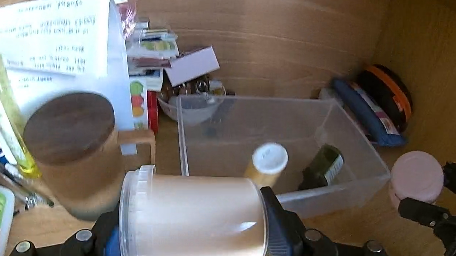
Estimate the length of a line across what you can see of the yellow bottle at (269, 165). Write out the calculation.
True size ≈ 2.7 cm
Opposite edges: (252, 154), (280, 173)
Size in the image = sqrt((280 - 252)^2 + (173 - 154)^2) = 34 px
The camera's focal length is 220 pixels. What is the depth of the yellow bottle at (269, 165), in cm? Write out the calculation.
Depth = focal length * true size / size in the image = 220 * 2.7 / 34 = 17.5 cm
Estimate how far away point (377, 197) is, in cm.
27.0
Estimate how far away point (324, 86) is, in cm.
44.3
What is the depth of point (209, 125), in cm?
30.1
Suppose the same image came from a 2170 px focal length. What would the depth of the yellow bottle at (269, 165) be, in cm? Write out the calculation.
Depth = focal length * true size / size in the image = 2170 * 2.7 / 34 = 172.3 cm
